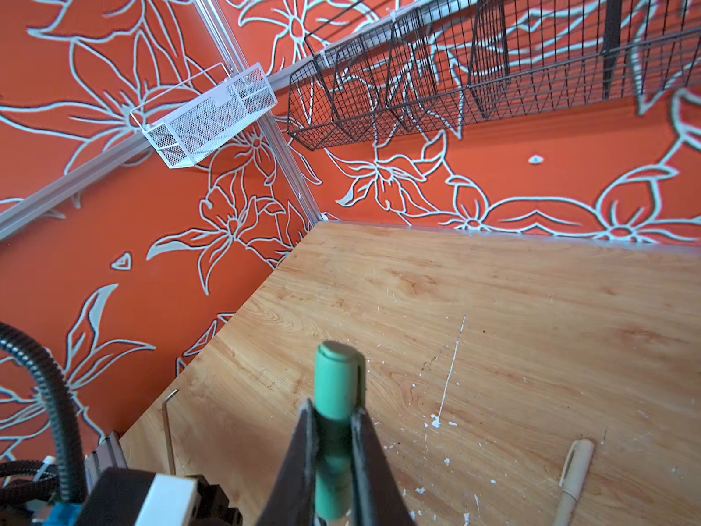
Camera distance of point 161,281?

around 67.2 centimetres

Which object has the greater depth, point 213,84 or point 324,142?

point 213,84

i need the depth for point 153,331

around 67.3 centimetres

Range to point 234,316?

around 76.0 centimetres

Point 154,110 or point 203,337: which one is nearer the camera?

point 154,110

